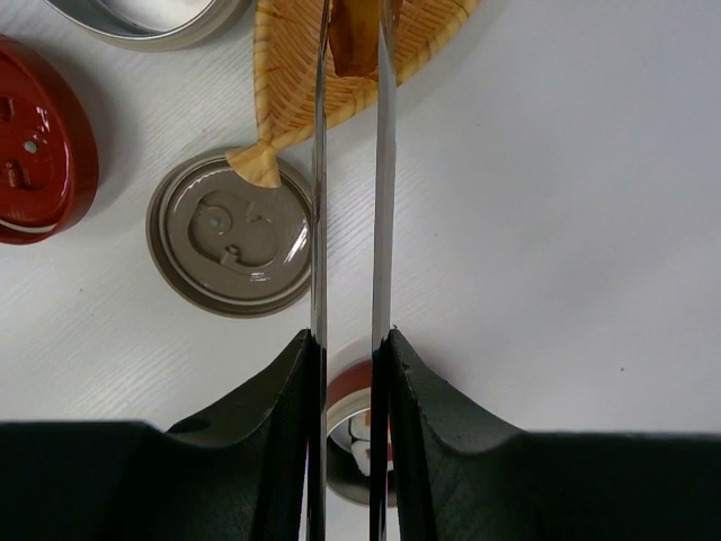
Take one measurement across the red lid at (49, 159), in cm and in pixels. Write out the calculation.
Actual span ≈ 9.6 cm
Edges: (49, 64), (49, 236)
Apparent span = 236 - 64 = 172 px
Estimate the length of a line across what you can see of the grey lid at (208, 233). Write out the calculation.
Actual span ≈ 10.5 cm
Edges: (148, 232), (309, 235)
Apparent span = √((309 - 148)² + (235 - 232)²) = 161 px
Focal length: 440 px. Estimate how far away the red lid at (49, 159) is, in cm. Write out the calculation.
Distance from the camera = focal length · actual span / apparent span = 440 · 9.6 / 172 = 24.6 cm
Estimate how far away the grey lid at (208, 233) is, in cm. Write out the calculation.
Distance from the camera = focal length · actual span / apparent span = 440 · 10.5 / 161 = 28.7 cm
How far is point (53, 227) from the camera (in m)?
0.268
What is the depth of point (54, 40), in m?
0.249
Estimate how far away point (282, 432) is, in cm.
7.4
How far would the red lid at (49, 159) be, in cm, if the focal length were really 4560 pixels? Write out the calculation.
Distance from the camera = focal length · actual span / apparent span = 4560 · 9.6 / 172 = 254.5 cm
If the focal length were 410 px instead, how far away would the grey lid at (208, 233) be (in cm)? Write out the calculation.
Distance from the camera = focal length · actual span / apparent span = 410 · 10.5 / 161 = 26.7 cm
